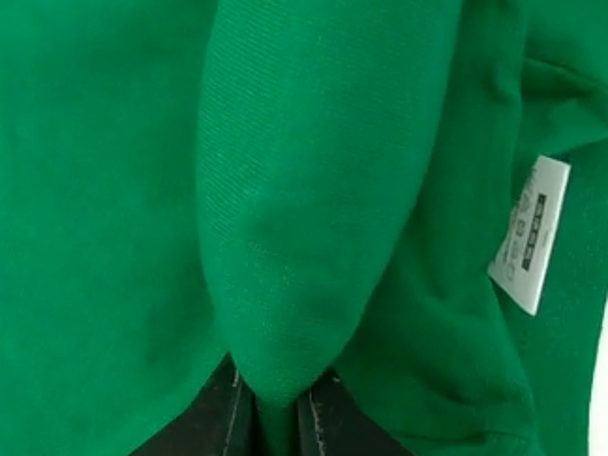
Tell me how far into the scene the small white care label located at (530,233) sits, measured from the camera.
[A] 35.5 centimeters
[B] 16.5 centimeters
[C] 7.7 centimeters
B
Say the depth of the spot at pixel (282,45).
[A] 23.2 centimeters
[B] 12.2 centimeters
B
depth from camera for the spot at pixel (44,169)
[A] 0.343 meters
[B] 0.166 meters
B
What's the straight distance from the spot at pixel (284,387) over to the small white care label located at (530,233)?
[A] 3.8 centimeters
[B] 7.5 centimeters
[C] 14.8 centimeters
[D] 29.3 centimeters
B
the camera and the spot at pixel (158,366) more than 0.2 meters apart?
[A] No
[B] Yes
A
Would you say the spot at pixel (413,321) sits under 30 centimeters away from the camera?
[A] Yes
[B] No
A
